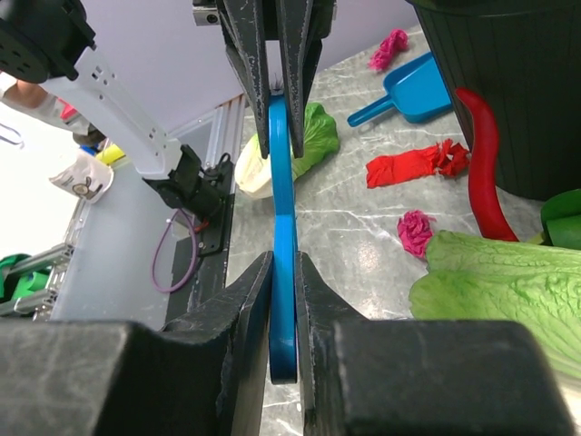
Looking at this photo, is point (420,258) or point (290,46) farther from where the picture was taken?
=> point (420,258)
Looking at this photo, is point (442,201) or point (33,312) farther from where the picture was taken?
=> point (33,312)
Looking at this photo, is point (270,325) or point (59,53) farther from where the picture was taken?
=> point (59,53)
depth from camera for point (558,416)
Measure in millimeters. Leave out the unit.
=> 27
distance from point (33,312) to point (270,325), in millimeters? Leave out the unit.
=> 955
